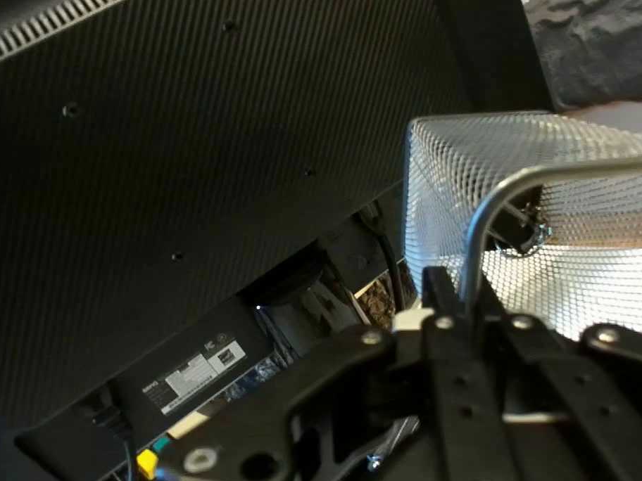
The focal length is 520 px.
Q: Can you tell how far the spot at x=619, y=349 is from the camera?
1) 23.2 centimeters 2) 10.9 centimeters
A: 2) 10.9 centimeters
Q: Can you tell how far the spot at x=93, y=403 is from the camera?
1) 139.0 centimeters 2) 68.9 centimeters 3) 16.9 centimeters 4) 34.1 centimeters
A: 4) 34.1 centimeters
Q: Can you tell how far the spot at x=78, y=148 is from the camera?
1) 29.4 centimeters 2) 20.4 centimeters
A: 1) 29.4 centimeters
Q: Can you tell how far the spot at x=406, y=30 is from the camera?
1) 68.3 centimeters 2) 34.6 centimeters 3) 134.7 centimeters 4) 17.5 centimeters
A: 2) 34.6 centimeters
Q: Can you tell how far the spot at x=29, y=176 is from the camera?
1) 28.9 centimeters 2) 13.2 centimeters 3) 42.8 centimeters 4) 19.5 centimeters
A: 1) 28.9 centimeters
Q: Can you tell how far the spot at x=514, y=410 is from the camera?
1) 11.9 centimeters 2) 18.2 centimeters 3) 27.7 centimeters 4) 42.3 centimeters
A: 1) 11.9 centimeters
